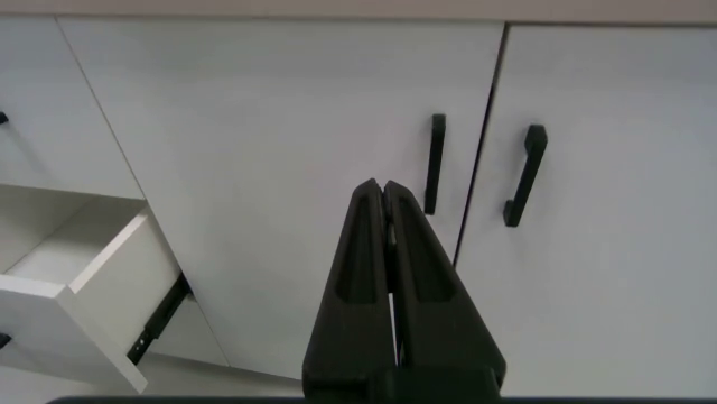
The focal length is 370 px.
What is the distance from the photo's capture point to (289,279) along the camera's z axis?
509mm

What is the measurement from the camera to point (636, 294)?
41.9 cm

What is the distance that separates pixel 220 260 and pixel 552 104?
1.460ft

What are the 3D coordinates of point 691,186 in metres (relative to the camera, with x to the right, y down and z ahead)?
(0.307, -0.014, 0.325)

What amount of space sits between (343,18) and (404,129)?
0.354 feet

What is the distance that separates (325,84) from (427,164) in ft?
0.40

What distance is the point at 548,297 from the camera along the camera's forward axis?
1.481 feet

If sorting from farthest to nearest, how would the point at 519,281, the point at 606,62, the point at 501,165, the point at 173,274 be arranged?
1. the point at 173,274
2. the point at 519,281
3. the point at 501,165
4. the point at 606,62

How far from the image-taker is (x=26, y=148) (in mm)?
451

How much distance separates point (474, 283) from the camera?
45.9 cm

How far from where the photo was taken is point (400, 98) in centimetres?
31.7

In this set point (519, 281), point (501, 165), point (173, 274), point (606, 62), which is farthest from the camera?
point (173, 274)

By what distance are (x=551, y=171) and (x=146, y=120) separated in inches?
16.34

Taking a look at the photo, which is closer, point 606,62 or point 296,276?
point 606,62

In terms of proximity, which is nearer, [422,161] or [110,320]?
[422,161]

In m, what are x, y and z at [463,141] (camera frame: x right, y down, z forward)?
(0.100, -0.055, 0.334)

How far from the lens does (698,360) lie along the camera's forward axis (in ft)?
1.53

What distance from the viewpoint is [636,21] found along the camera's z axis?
24.7 cm

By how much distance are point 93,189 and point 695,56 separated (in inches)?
24.92

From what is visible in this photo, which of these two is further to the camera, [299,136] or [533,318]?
[533,318]

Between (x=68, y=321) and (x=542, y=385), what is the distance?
25.73 inches

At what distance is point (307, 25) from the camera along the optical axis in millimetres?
290

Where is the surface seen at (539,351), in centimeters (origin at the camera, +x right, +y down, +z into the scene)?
(26.7, 21.6, 52.1)
